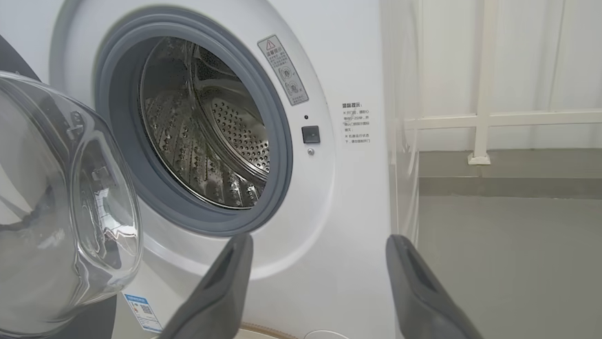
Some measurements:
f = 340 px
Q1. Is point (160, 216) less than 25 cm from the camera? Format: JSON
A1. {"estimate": false}

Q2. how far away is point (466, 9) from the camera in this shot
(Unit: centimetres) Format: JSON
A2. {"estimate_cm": 98.0}

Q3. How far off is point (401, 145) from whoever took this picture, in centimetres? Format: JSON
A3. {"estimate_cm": 44.6}

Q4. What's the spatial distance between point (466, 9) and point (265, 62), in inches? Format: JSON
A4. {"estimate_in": 33.4}

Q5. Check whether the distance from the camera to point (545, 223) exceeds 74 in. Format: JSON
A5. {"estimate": false}

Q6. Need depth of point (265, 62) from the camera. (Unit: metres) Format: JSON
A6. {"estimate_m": 0.397}

